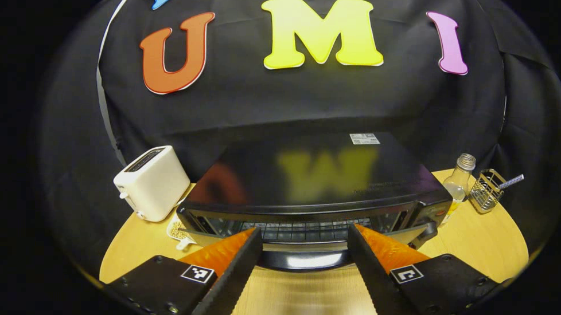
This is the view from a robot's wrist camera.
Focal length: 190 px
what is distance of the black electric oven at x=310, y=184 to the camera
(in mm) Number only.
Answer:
195
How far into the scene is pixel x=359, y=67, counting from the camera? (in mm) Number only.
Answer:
399
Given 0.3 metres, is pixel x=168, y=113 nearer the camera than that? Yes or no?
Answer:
no
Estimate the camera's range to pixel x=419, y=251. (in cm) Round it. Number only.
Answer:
22
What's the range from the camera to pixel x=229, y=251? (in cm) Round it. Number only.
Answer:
10
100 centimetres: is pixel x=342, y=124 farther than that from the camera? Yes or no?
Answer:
no
